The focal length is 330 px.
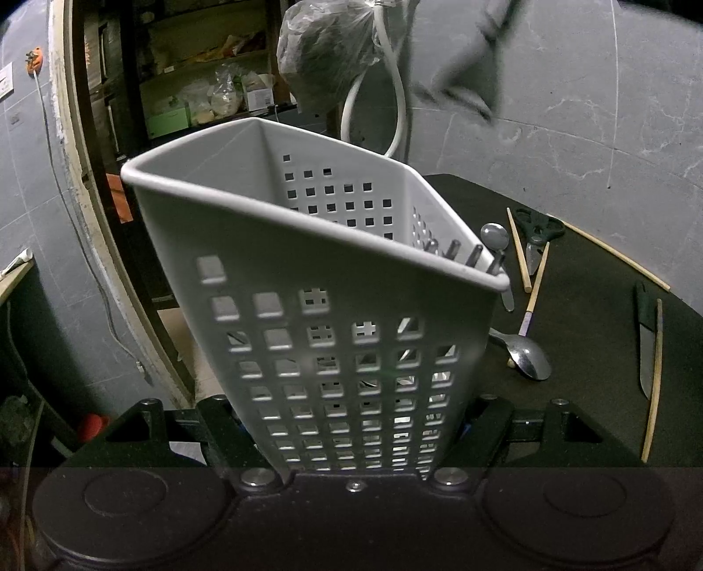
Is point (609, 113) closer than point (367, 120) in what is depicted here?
Yes

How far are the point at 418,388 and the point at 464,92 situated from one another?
651 millimetres

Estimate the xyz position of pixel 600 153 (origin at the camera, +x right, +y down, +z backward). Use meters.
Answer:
(0.336, -0.204, -0.325)

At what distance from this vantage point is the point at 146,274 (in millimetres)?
1494

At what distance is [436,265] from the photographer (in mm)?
65

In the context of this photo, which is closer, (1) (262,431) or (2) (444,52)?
(1) (262,431)

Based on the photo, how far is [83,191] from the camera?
1.895ft

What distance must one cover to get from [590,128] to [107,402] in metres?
1.444

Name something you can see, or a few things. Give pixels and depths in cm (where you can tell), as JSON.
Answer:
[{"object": "steel spoon", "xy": [525, 358], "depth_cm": 21.8}, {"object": "white hose", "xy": [400, 110], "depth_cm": 69.0}, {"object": "knife", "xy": [645, 343]}, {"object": "doorway", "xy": [198, 79], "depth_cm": 145.2}, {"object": "plastic bag", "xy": [330, 53], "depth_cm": 51.9}, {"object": "grey perforated utensil basket", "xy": [308, 272], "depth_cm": 6.8}]

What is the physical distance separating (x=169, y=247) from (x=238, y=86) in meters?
2.082

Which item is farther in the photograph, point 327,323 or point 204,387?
point 204,387

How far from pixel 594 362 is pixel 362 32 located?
709 millimetres

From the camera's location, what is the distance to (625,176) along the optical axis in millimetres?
301

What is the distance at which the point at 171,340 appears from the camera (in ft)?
3.413

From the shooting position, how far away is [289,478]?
5.8 cm

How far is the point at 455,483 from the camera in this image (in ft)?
0.180

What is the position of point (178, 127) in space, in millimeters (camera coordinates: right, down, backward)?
(-1015, -995, -1481)

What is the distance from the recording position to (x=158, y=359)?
0.910 m
